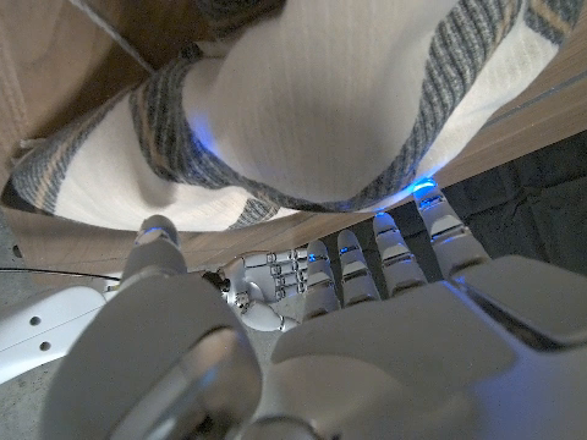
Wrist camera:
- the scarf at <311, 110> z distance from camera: 103 millimetres.
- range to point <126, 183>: 155 millimetres.
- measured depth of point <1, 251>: 651 millimetres.
